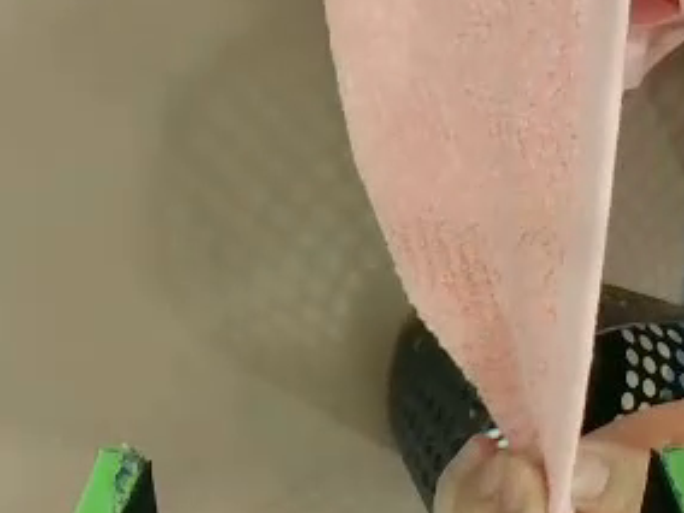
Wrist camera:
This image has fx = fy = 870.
Find which of the spot at [410, 497] and the spot at [87, 155] lies farther from the camera. Answer: The spot at [410, 497].
Distance of the spot at [388, 314] from the lens in metres? Answer: 0.646 meters.
At what distance from the camera does the spot at [246, 328] appear in metres? Answer: 0.618 meters.
Would you say the spot at [675, 174] sits under 2 meters away from the camera? Yes or no? Answer: Yes.
how far between the spot at [246, 328] and the spot at [87, 155]
I need it in metres. Answer: 0.166 meters.
